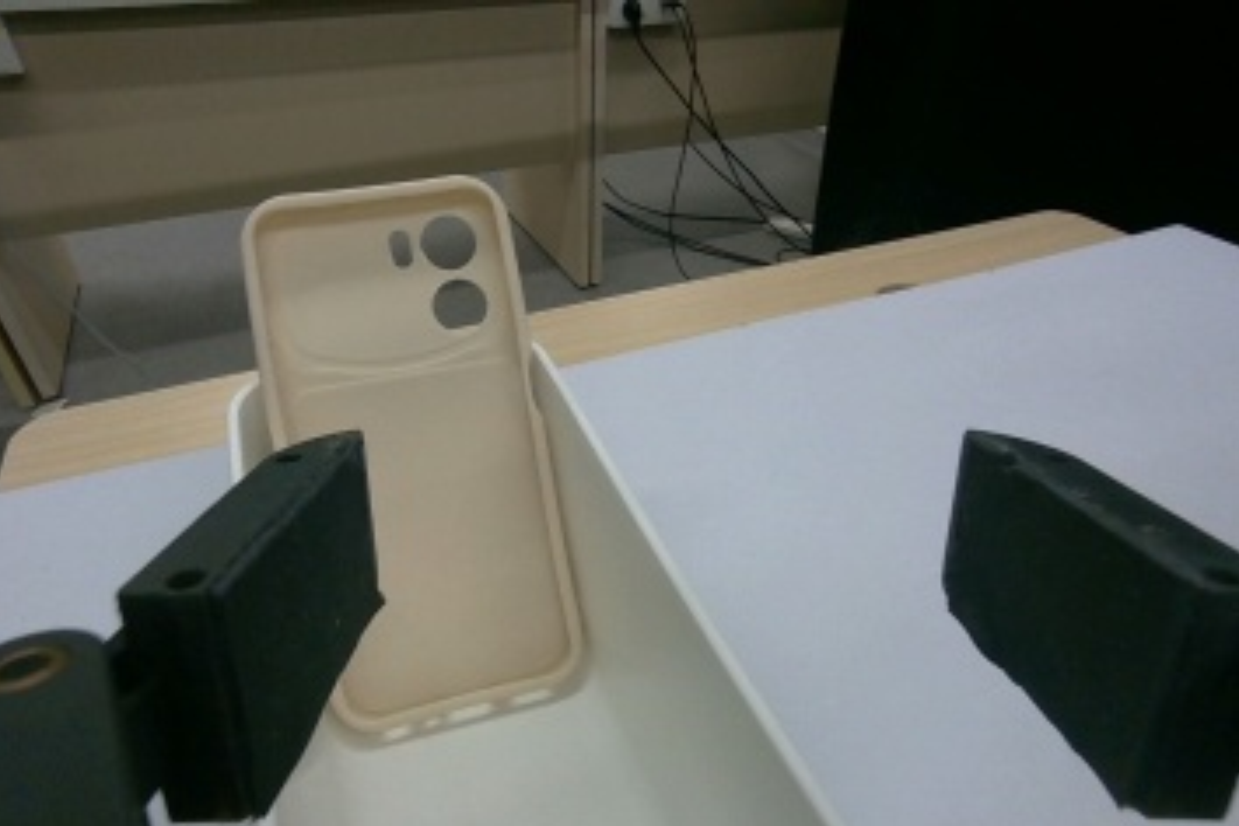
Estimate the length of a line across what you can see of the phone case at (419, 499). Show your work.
Actual span ≈ 17.2 cm
Endpoints: (365, 189), (458, 720)
Span in the image = sqrt((458 - 365)^2 + (720 - 189)^2) = 539 px
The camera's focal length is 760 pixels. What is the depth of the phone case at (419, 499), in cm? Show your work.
Depth = focal length * actual span / span in the image = 760 * 17.2 / 539 = 24.3 cm
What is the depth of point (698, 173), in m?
2.371
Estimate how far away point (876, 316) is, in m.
0.470
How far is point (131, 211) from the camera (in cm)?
142.3
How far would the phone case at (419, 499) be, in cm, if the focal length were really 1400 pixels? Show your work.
Depth = focal length * actual span / span in the image = 1400 * 17.2 / 539 = 44.7 cm
